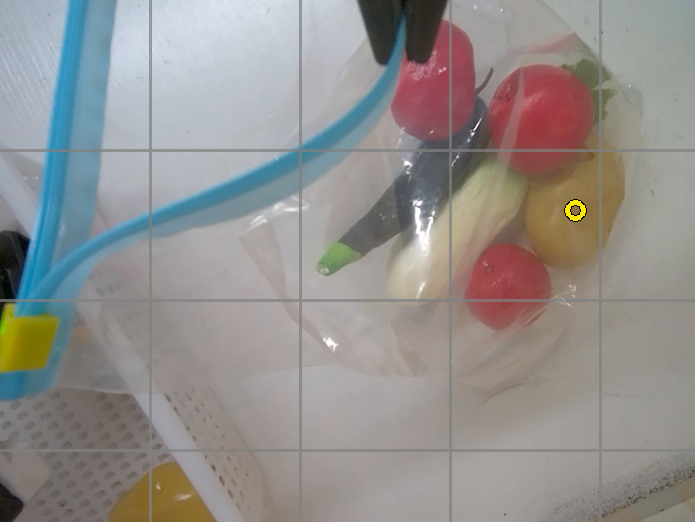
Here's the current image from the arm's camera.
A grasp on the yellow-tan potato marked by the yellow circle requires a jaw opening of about 5.5 centimetres.
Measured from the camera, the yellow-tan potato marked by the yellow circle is 26.6 centimetres away.
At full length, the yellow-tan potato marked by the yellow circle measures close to 7.9 centimetres.
